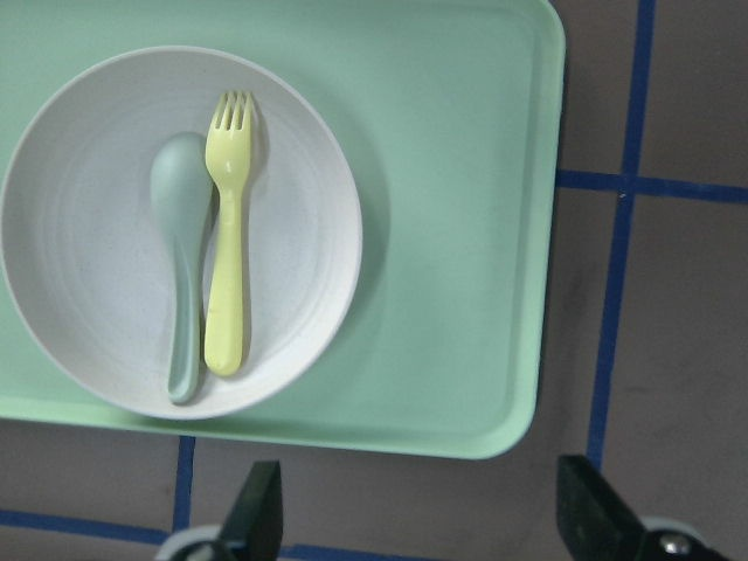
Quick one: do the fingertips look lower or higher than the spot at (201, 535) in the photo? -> Higher
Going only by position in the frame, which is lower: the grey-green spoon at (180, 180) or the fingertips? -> The fingertips
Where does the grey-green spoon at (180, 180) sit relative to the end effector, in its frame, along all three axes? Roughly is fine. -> Left by 12 cm, up by 10 cm, forward by 14 cm
